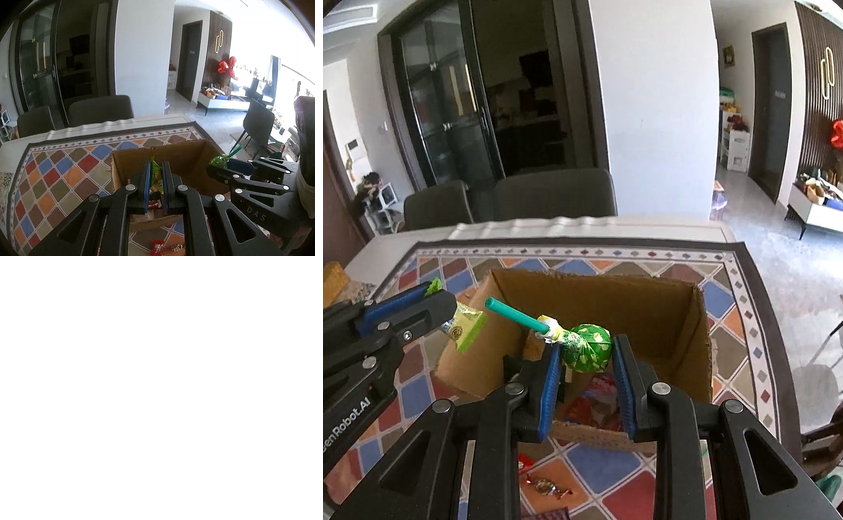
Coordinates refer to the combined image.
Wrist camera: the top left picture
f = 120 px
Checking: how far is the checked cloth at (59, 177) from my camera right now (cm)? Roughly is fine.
30 cm
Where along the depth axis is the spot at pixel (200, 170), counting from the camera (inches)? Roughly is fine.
13 in
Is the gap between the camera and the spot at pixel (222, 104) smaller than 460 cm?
yes
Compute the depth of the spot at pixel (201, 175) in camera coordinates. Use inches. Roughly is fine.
13 in
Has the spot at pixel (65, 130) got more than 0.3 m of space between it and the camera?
yes
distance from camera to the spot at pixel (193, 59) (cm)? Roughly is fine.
245 cm
